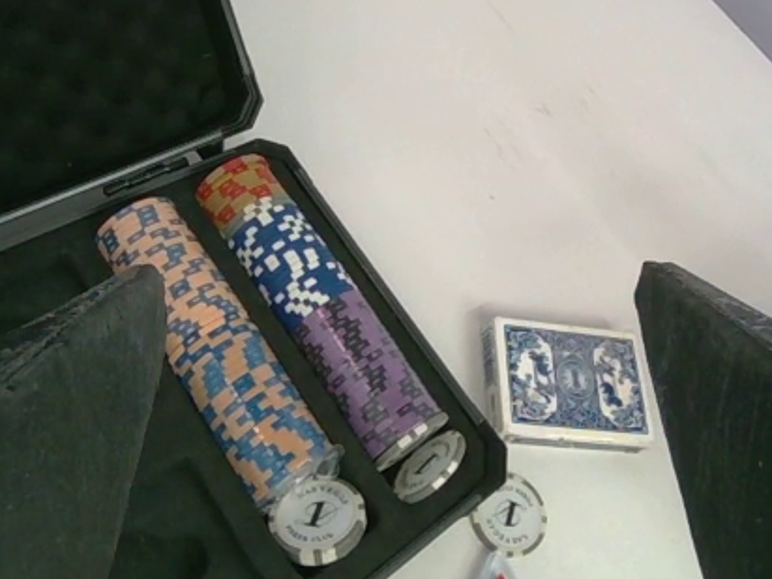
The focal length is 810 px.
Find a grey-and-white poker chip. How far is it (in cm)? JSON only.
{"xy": [321, 512], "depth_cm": 33.3}
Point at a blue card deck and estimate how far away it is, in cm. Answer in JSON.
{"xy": [563, 371], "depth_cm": 43.9}
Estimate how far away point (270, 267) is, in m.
0.37
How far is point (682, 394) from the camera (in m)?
0.12
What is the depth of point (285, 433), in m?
0.33
